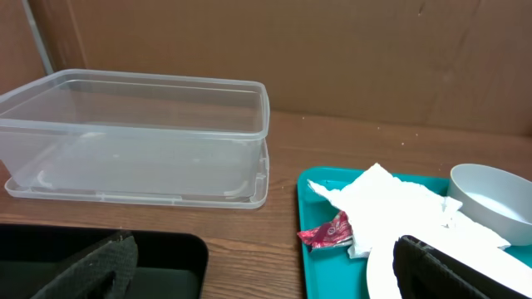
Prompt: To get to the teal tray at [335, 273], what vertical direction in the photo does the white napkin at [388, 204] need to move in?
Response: down

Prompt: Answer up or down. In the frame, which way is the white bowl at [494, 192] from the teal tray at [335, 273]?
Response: up

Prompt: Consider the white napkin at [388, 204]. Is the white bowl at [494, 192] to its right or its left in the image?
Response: right

